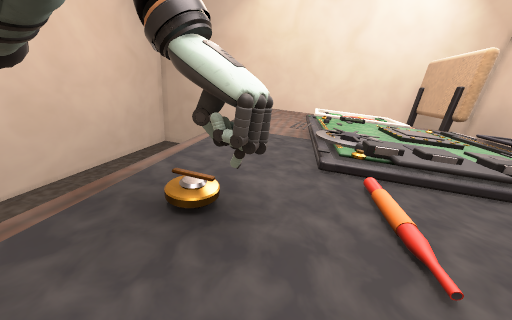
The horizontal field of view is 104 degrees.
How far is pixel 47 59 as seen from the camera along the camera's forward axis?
1425 mm

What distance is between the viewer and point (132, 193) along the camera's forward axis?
0.922ft

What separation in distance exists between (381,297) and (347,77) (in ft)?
8.00

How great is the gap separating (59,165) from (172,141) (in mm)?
1372

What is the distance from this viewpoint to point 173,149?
1.631 feet

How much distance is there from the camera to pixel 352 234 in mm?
249

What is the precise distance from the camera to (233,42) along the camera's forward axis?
7.577ft

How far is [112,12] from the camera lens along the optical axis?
1.83m

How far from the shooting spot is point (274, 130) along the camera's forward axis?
33.59 inches

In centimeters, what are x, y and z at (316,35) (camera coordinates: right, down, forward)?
(64.5, -132.7, 212.5)

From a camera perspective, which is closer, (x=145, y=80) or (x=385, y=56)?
(x=385, y=56)

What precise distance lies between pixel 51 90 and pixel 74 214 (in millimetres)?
1899

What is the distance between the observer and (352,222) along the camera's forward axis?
27.3 cm

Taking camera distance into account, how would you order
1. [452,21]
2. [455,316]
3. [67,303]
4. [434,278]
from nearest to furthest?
[67,303]
[455,316]
[434,278]
[452,21]

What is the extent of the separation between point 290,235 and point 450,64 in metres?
2.16

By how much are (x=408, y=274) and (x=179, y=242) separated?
0.23 m

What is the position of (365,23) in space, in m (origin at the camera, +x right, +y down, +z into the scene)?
(1.103, -1.376, 2.009)

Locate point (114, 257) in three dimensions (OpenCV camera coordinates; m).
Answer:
(-0.129, 0.089, 0.182)

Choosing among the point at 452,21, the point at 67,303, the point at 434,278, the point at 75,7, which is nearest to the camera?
the point at 67,303

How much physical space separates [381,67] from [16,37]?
8.517ft

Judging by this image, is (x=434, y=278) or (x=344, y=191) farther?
(x=344, y=191)

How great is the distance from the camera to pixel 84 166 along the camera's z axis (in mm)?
1817

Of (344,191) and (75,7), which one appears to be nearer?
(344,191)
